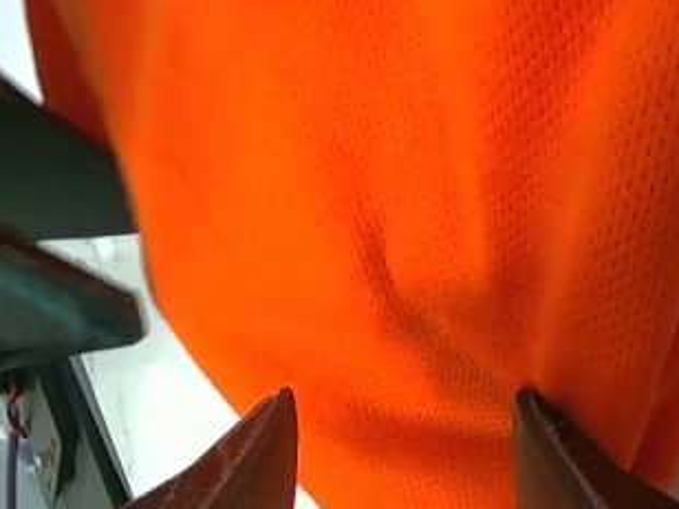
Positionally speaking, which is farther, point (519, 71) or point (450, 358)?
point (450, 358)

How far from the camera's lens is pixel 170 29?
0.180 metres

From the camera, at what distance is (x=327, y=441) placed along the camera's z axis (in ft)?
0.570

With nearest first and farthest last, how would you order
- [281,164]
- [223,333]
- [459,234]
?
[459,234] → [281,164] → [223,333]

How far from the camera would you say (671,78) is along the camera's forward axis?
99 mm

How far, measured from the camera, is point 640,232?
0.354 feet

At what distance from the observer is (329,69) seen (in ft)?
0.492

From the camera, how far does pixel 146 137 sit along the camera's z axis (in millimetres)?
196

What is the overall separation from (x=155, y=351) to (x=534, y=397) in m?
0.221

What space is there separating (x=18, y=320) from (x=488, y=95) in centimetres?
12.5

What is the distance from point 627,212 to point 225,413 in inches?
7.57

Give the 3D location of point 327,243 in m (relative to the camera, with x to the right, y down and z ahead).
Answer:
(-0.002, -0.002, 0.158)

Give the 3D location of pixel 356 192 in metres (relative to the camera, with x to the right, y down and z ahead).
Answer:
(0.003, -0.011, 0.152)

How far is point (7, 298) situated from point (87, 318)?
0.017 metres

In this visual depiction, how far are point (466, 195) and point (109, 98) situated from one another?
4.77 inches

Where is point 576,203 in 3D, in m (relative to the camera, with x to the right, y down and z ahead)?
(0.032, -0.007, 0.113)

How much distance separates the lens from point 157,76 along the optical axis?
0.616 feet

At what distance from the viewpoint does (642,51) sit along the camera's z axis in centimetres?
10.0

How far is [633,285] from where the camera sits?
111 mm

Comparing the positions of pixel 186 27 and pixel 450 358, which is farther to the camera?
pixel 186 27

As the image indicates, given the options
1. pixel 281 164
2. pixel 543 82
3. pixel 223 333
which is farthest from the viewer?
pixel 223 333

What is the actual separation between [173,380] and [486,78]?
8.91 inches
